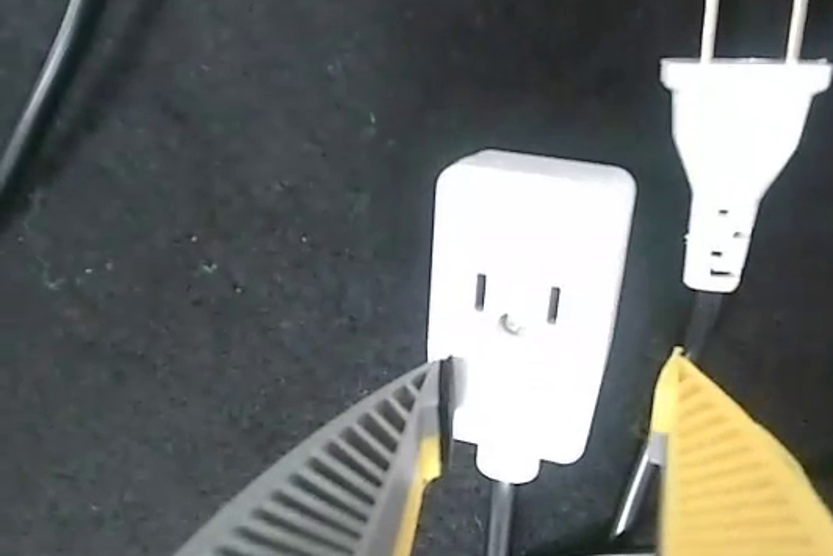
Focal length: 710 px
Looking at this photo, what's the depth of the plug at <530, 241>? Use inches. Tell me briefly.
Roughly 4.2 in.
For my lab report, what is the width of the plug at <530, 241>? Use inches. Tell me briefly.
Maybe 1.2 in.
how long the plug at <530, 241> in real life
Use inches. Tell me briefly.
My estimate is 2.2 in.
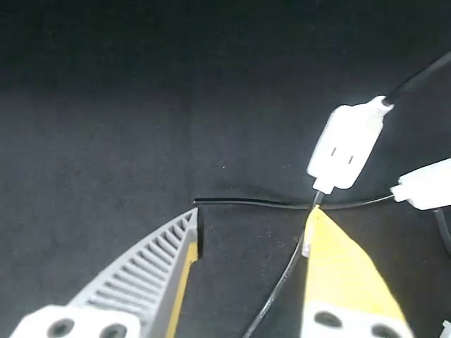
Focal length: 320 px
Looking at this photo, what's the depth of the plug at <353, 128>? Use inches. Tell me briefly.
Roughly 7.4 in.
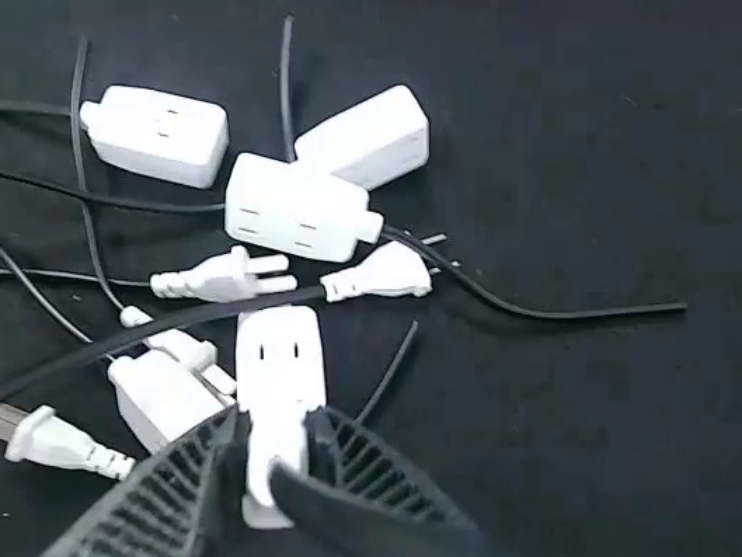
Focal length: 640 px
Looking at this photo, what's the depth of the white plug at <156, 133>? Use inches. Tell me briefly.
Roughly 10.0 in.
